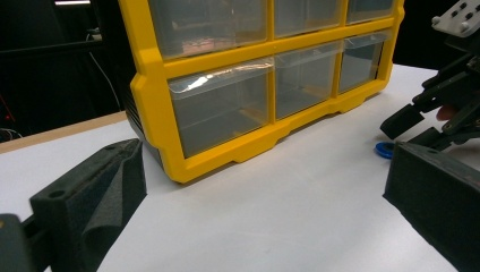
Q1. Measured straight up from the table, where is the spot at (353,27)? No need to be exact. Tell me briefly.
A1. Measured up from the table, the spot at (353,27) is at 12 cm.

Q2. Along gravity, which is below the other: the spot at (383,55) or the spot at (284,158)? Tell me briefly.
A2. The one that's lower is the spot at (284,158).

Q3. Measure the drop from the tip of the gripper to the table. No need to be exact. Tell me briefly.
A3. The fingertips are 10 cm off the table.

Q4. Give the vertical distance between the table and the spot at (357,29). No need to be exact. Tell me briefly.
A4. The spot at (357,29) is 12 cm above the table.

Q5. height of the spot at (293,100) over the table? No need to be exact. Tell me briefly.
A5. The spot at (293,100) is 4 cm above the table.

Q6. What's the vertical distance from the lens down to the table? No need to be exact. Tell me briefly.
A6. The camera is 16 cm above the table.

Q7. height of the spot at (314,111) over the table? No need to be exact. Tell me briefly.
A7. Measured up from the table, the spot at (314,111) is at 2 cm.

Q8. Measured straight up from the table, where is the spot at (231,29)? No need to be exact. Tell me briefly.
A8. Relative to the table, the height of the spot at (231,29) is 14 cm.

